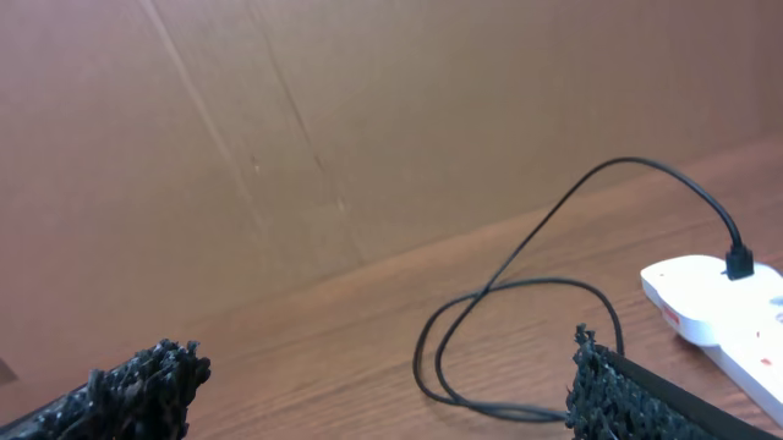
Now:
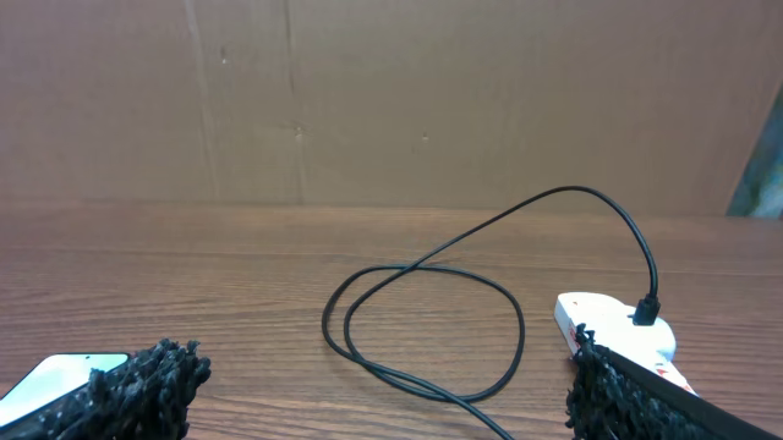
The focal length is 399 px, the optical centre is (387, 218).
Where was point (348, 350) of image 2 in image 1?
[446, 395]
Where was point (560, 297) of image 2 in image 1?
[643, 273]
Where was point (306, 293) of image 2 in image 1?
[392, 350]
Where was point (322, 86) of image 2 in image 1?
[344, 154]
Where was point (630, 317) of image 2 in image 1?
[724, 273]
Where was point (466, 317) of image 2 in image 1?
[553, 324]
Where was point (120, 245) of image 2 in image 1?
[222, 356]
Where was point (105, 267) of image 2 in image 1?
[215, 380]
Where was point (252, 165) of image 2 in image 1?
[309, 246]
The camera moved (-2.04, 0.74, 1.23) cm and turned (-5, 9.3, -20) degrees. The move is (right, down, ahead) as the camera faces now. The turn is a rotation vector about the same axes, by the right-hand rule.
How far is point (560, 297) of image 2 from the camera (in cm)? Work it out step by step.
In image 1: (643, 273)
Lens distortion: small
Without the rotation = (643, 273) rotated by (5, -9.3, 20) degrees = (533, 301)
Disparity in x = 533 − 560 = -27 px
Pixels from centre = 533 − 387 = 146 px
Depth = (focal length × move right − pixels from centre × move ahead) / disparity = (399 × (-2.04) − 146 × 1.23) / (-27) = (-813.96 − 179.58) / (-27) = -993.54 / (-27) = 36.8 cm
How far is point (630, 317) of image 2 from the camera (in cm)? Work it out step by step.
In image 1: (724, 273)
Lens distortion: small
Without the rotation = (724, 273) rotated by (5, -9.3, 20) degrees = (595, 322)
Disparity in x = 595 − 630 = -35 px
Pixels from centre = 595 − 387 = 208 px
Depth = (focal length × move right − pixels from centre × move ahead) / disparity = (399 × (-2.04) − 208 × 1.23) / (-35) = (-813.96 − 255.84) / (-35) = -1069.8 / (-35) = 30.6 cm
